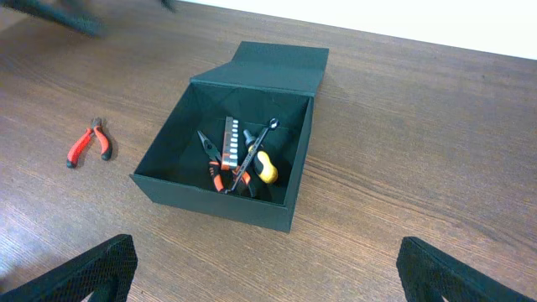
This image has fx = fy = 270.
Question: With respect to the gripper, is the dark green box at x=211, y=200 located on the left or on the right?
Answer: Left

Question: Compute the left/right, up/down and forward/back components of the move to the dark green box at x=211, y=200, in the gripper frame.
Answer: Left by 0.068 m, down by 0.121 m, forward by 0.203 m

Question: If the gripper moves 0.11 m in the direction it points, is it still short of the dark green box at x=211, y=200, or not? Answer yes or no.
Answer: Yes

